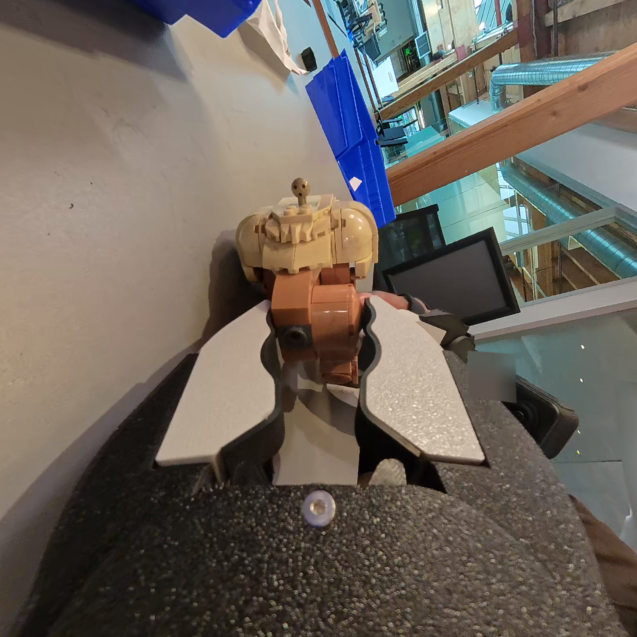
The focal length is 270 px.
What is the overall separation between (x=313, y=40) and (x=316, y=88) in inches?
24.01

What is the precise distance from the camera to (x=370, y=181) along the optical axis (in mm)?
681

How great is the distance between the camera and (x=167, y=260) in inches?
5.02

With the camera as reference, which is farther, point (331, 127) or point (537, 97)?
point (537, 97)

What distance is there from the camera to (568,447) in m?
1.66

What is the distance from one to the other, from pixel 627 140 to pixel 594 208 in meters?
0.67

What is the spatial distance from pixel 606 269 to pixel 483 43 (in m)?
4.16

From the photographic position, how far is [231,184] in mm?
188

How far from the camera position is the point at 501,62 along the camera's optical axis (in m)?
4.82

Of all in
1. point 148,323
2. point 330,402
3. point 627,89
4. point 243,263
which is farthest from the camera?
point 627,89

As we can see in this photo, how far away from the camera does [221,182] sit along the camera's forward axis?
178 mm

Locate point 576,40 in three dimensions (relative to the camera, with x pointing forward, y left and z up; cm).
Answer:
(374.5, -348.7, 375.7)

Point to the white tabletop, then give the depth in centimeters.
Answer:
(100, 171), 11.2 centimeters

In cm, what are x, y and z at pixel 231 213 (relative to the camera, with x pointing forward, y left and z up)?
(17.8, 5.7, 6.7)

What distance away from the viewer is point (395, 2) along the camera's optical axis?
185.67 inches

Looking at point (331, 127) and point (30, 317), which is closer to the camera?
point (30, 317)

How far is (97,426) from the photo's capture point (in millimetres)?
88

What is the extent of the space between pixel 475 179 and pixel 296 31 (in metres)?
4.31
